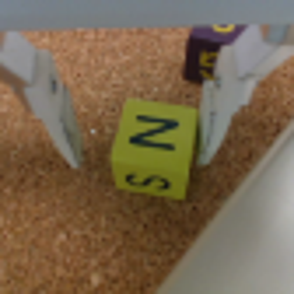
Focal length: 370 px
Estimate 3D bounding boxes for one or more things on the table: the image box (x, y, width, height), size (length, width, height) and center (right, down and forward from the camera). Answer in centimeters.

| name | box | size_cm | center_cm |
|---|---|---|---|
| yellow-green letter cube | [112, 98, 84, 102] | [3.5, 3.5, 3.4] | [0.5, 0.2, 18.1] |

